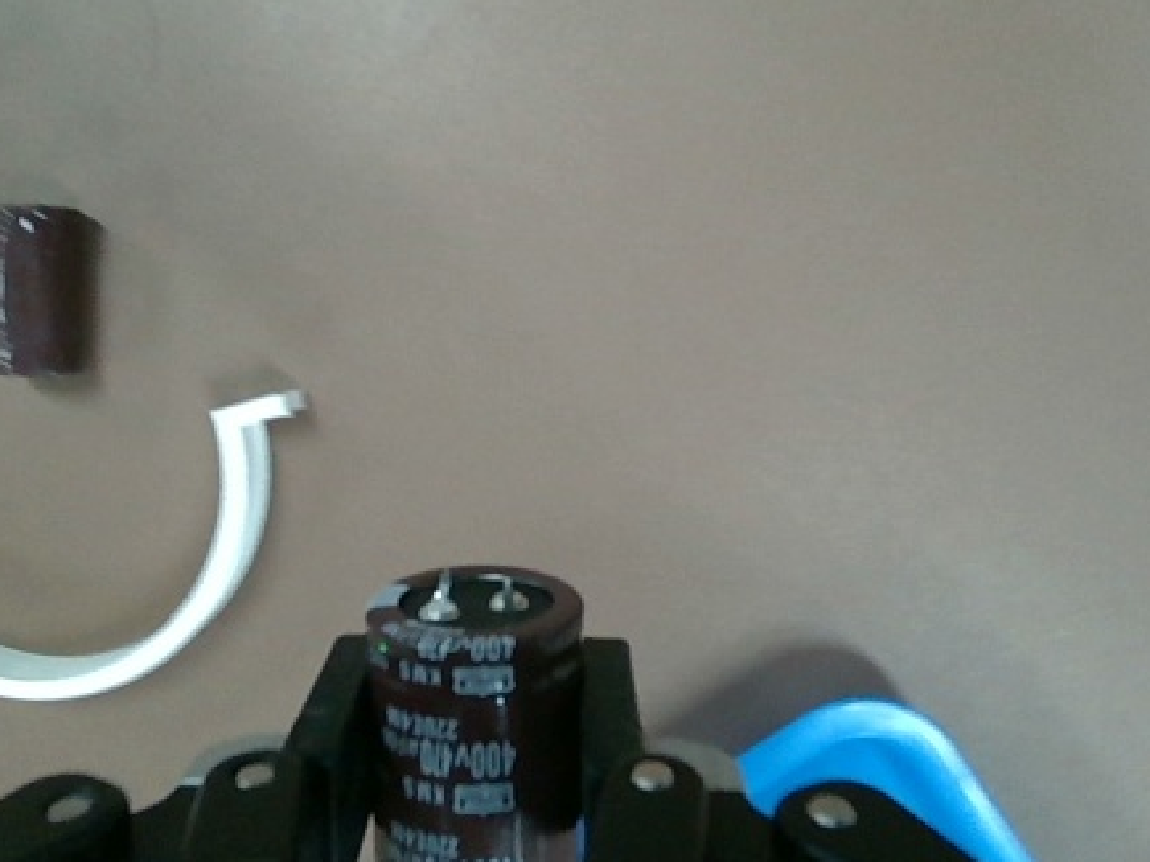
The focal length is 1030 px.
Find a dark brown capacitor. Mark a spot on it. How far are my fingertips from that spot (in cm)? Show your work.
Where the fingertips would meet: pixel (478, 731), depth ≈ 16.4 cm
Dark brown capacitor: pixel (43, 241), depth ≈ 36.5 cm
Forward = object depth - fingertip depth = 36.5 - 16.4 = 20.1 cm
Right of the fingertips ≈ -16.8 cm
Down from the fingertips ≈ -9.9 cm
Distance = √(forward² + right² + down²) = √(20.1² + (-16.8)² + (-9.9)²) = 28.0 cm
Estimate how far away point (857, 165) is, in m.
0.372
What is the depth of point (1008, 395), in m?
0.373
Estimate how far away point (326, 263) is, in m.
0.382
